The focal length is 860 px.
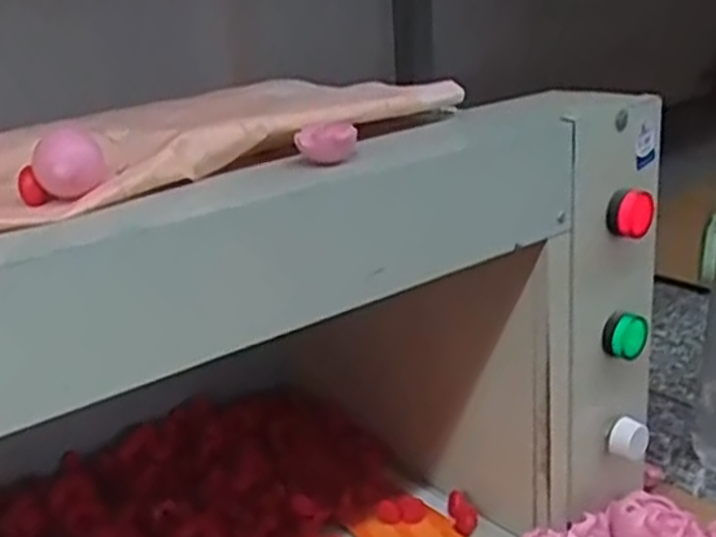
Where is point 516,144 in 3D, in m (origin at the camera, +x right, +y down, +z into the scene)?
(0.083, -0.064, 0.449)

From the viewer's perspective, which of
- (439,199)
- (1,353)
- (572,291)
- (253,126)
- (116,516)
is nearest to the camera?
(1,353)

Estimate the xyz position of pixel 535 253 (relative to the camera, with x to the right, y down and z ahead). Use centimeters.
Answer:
(9.6, -0.8, 46.6)

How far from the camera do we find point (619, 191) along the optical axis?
1.597 ft

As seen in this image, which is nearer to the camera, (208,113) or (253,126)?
(253,126)

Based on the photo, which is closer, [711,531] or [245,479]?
[711,531]

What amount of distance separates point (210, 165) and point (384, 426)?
30.1 cm

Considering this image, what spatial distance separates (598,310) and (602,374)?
43 millimetres

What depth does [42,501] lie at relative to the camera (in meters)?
0.572

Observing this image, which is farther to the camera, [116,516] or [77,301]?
[116,516]

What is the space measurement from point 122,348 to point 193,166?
0.099 metres

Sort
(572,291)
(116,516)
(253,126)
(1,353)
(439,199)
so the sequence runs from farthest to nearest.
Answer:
(116,516), (572,291), (439,199), (253,126), (1,353)

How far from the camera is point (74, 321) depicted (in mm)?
306

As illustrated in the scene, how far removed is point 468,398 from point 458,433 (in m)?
0.038

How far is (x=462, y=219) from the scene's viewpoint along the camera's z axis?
0.447 meters

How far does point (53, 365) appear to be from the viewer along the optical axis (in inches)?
12.01

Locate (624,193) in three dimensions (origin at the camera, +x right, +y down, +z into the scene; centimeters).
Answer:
(14.8, -4.2, 48.2)

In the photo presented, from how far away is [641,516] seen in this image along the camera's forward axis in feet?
1.609

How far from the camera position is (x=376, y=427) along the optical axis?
0.630 metres

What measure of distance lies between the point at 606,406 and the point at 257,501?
235mm

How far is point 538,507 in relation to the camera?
20.63 inches

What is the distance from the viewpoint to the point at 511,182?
0.452m

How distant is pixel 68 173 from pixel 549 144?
24.1 cm
